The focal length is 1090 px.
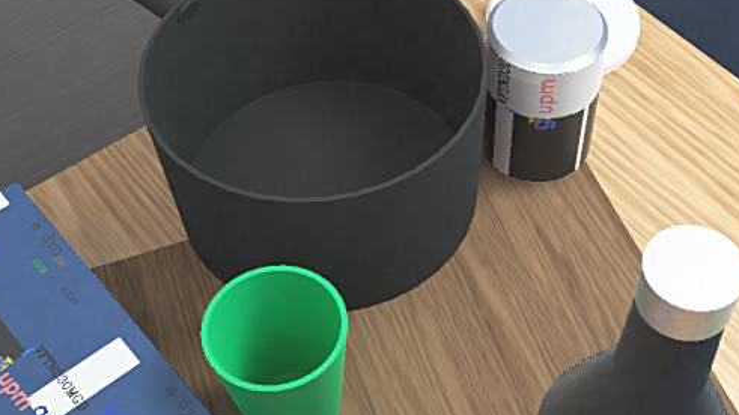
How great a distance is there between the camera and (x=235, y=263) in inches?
25.27

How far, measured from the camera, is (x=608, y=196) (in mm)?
704

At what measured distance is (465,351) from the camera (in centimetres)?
64.0

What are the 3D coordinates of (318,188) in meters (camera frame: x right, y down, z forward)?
(-0.033, -0.012, 0.715)

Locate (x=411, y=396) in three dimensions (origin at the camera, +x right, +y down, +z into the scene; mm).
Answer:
(24, 109, 624)

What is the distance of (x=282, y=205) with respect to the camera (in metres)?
0.572

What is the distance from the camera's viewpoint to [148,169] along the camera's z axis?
0.738 meters

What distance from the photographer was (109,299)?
607 millimetres

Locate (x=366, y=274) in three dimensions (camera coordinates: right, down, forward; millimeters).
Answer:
(-2, 39, 631)

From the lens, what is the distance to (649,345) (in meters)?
0.327

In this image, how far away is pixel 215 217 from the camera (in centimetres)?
60.7

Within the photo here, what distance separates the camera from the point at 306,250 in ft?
1.985
